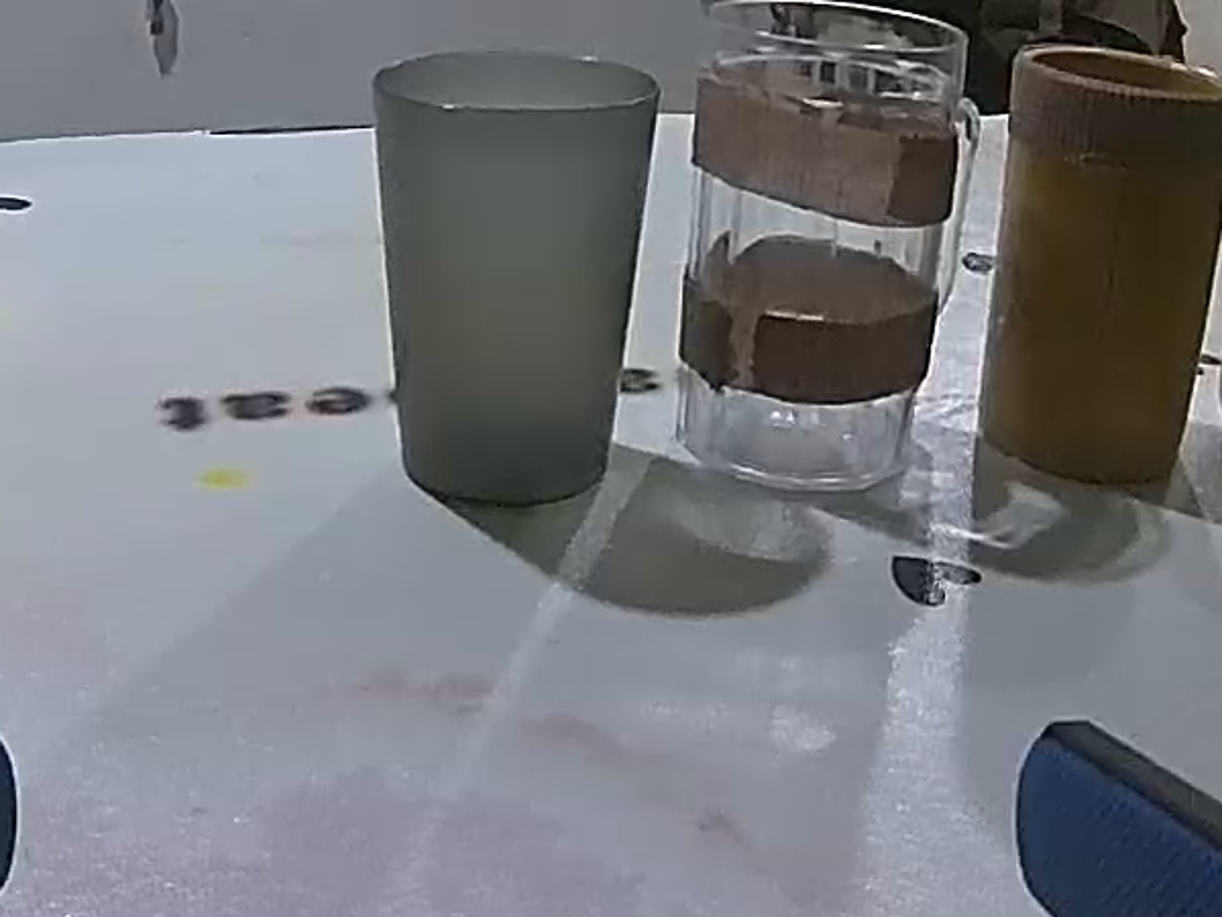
- To put the brown cylinder cup at pixel (x=1106, y=263) at the image centre by turning the camera, should the camera turn right or left?
= right
- If sunlight bounced off a mirror at the brown cylinder cup at pixel (x=1106, y=263) and landed on the grey cup at pixel (x=512, y=280), which way in the frame would the reflected light travel, left or right?
= left
